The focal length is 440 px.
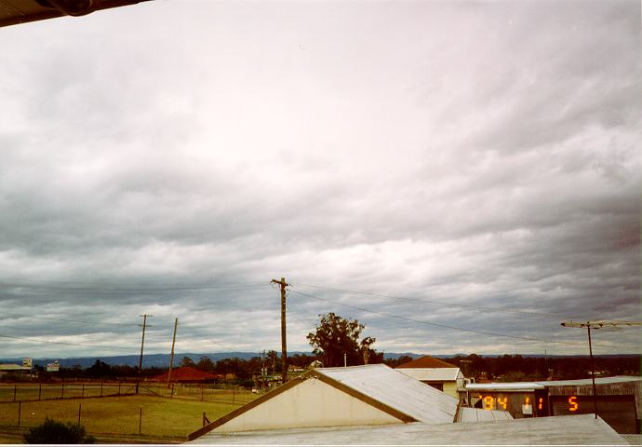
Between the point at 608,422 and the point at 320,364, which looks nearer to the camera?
the point at 608,422

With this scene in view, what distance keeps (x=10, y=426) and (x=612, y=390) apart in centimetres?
3700

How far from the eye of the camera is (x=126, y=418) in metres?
33.7

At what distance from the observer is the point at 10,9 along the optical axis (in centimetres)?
366

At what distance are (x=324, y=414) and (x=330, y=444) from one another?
5508 millimetres

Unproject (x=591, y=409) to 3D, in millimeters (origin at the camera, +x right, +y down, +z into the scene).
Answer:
(17828, 12244, 29297)

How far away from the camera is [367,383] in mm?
17859

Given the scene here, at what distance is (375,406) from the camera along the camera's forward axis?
1401cm

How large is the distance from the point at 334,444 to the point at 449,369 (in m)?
47.7

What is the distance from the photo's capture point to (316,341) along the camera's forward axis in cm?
7419

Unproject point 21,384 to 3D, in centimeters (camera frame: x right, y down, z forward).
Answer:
(-4310, 2313, 6400)

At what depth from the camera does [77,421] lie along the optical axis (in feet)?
99.4

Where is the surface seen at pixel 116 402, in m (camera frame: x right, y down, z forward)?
(-19.79, 17.35, 43.03)

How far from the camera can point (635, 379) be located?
29.6 m

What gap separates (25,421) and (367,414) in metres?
25.9

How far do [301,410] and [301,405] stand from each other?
15 cm

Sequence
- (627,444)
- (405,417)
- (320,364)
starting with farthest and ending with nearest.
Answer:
1. (320,364)
2. (405,417)
3. (627,444)

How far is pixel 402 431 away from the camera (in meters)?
10.9

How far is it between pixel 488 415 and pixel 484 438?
1855 centimetres

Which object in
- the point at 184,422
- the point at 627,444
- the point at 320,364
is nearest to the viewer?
the point at 627,444

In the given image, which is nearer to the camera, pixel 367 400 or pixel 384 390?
pixel 367 400

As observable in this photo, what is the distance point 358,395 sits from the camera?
47.1 ft

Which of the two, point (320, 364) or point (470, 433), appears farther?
point (320, 364)
